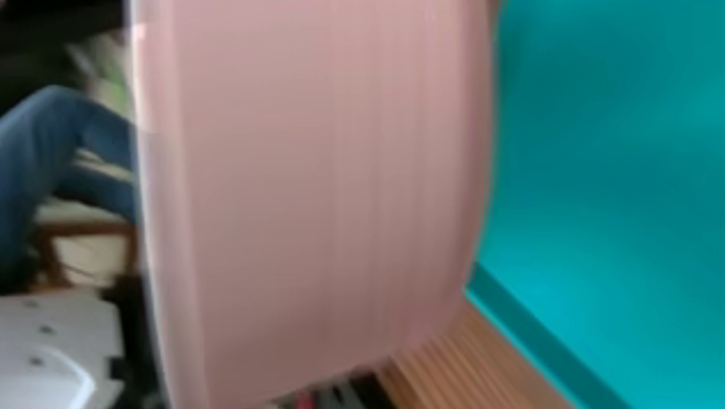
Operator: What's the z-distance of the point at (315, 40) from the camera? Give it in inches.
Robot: Roughly 3.7 in.
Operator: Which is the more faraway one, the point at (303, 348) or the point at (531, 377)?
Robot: The point at (531, 377).
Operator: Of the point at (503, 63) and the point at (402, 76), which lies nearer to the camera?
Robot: That would be the point at (402, 76).
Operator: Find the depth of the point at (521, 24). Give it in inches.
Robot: I'd estimate 17.1 in.
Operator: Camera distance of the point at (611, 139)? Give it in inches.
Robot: Close to 14.7 in.
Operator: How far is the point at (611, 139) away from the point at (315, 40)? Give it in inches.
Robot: I get 12.2 in.
